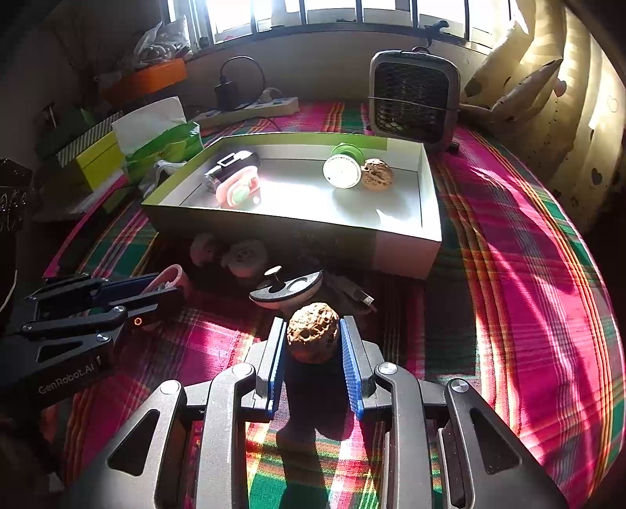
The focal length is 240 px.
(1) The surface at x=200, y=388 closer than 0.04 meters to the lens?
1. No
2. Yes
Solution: 1.
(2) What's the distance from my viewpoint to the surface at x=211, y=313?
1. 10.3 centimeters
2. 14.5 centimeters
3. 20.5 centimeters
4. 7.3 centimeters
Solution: 2.
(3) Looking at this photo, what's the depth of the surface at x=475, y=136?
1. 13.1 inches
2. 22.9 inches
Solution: 1.
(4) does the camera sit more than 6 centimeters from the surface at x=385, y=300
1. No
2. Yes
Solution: 2.
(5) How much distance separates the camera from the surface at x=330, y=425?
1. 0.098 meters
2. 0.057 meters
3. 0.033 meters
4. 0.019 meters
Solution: 1.
